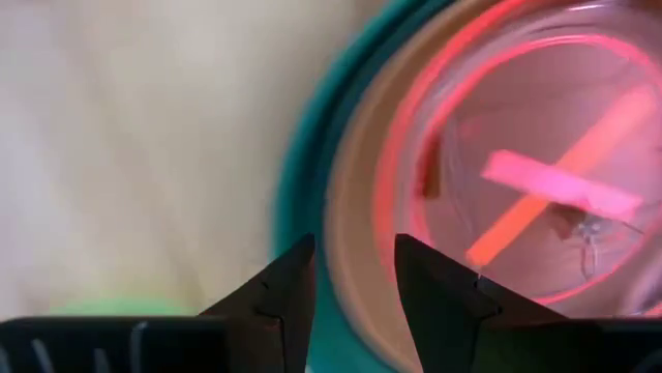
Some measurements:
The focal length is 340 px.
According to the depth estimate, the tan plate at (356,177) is 15 centimeters from the camera.
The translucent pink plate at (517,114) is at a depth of 15 centimeters.
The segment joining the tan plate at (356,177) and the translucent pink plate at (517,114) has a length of 8 centimeters.
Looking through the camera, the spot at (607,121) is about 15 centimeters away.
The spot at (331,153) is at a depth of 15 centimeters.
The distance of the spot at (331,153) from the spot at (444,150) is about 5 centimeters.
